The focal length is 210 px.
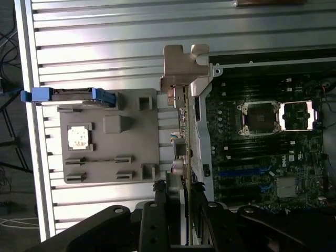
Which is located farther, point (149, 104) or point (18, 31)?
point (18, 31)

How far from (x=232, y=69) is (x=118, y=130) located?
0.201 metres

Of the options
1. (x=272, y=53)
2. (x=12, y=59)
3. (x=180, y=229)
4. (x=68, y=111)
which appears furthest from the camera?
(x=12, y=59)

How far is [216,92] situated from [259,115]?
10.9 cm

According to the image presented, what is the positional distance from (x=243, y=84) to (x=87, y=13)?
0.381 m

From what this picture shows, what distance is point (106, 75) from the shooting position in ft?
1.529

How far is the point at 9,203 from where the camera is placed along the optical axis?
1.312m

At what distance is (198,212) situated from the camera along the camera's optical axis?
0.367ft

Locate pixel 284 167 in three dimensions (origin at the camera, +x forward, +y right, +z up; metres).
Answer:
(0.463, 0.265, -0.088)

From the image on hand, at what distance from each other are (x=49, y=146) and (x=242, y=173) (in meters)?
0.443

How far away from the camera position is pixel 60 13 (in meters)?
0.458

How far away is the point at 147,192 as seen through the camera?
47.9cm

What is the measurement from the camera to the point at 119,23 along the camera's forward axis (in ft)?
1.508

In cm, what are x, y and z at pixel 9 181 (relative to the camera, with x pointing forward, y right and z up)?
(130.6, -100.8, -33.7)

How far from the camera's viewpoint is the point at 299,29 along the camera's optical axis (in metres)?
0.468

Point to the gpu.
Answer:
(182, 131)

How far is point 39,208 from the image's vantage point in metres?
0.476

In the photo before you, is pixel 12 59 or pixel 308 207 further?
pixel 12 59
